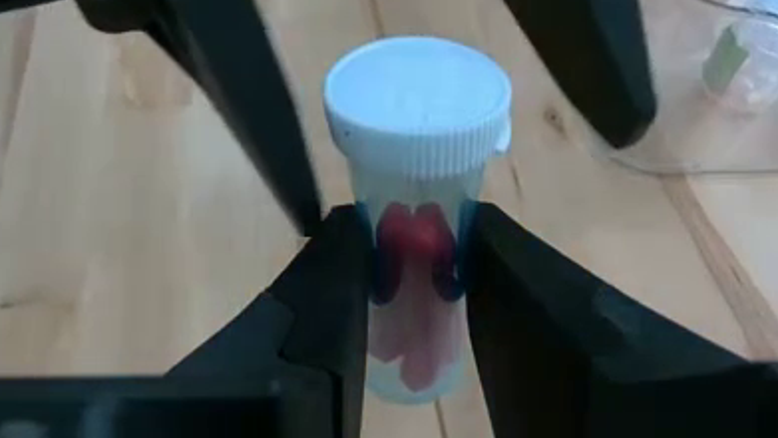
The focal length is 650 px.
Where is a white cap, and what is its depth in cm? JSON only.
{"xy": [414, 86], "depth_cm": 8.8}
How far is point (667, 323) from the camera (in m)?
0.067
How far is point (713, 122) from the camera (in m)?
0.307
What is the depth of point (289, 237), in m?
0.274
